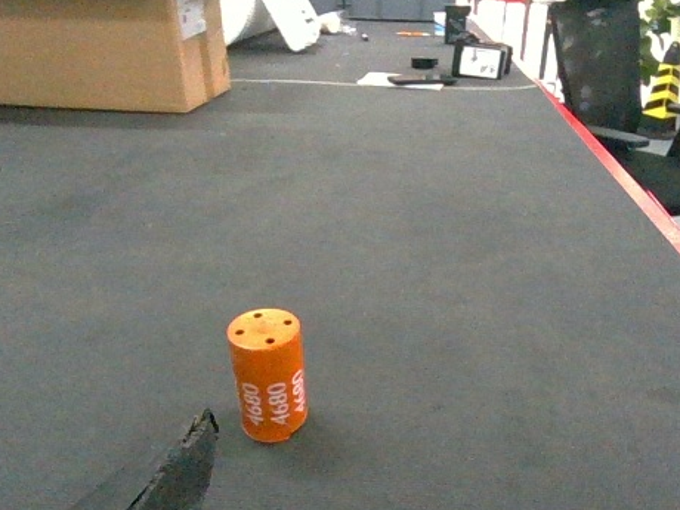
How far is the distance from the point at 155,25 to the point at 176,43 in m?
0.045

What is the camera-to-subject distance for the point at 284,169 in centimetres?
91.9

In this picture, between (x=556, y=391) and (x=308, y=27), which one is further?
(x=308, y=27)

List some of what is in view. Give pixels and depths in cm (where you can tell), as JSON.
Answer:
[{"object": "black office chair", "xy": [627, 67]}, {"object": "orange cap", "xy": [269, 373], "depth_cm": 36.3}]

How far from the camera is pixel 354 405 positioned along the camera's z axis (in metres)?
0.421

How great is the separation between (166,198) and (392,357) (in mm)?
459

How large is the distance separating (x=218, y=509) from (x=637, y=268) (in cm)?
49.7

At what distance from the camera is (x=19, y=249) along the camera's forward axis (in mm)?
677

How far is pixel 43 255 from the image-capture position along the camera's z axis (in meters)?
0.663

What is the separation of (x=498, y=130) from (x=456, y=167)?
9.22 inches

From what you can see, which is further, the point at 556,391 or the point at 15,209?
the point at 15,209

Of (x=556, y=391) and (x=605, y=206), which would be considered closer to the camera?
(x=556, y=391)

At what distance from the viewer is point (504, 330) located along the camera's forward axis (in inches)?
20.00

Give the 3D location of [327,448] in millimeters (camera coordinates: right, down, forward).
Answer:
(-8, 128, 384)

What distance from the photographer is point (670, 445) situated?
37.6 centimetres

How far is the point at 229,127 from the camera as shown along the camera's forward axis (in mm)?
1126

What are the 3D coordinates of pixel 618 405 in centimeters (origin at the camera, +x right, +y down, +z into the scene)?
(20.4, 11.1, 41.5)

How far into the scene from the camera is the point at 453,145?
1.021m
